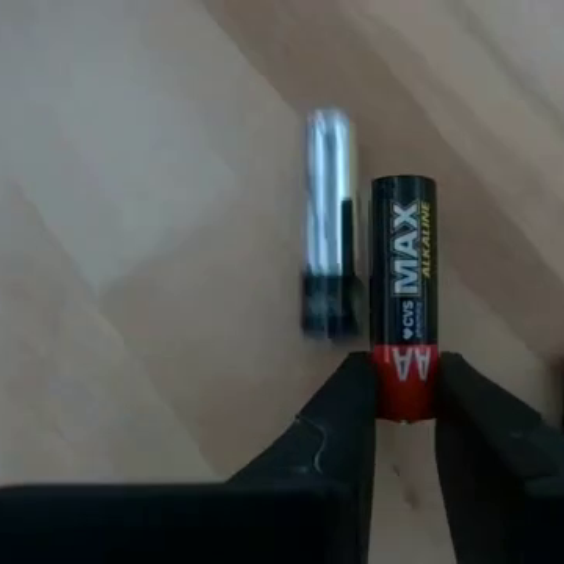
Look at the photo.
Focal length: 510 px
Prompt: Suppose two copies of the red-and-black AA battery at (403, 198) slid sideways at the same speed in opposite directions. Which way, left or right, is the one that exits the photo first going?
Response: right

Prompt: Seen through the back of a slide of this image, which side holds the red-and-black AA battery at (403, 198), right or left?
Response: left

